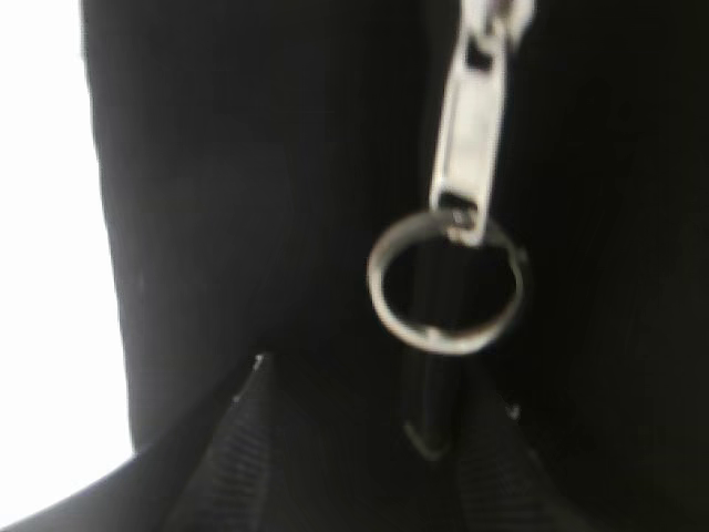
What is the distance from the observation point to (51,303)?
15.8 centimetres

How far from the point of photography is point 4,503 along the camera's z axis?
0.119 metres

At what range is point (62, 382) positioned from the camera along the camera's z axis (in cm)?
14.2

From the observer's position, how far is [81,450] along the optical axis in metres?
0.131

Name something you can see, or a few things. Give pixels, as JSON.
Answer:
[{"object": "metal ring", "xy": [443, 284]}]

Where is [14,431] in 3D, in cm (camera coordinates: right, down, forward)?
(-8.0, 4.4, 13.0)

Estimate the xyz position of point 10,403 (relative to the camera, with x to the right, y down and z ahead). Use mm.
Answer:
(-85, 38, 135)

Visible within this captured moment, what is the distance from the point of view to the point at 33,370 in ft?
0.471

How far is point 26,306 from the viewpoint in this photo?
0.157 m

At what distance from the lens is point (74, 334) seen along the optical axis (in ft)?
0.496

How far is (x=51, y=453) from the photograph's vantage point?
0.422 ft
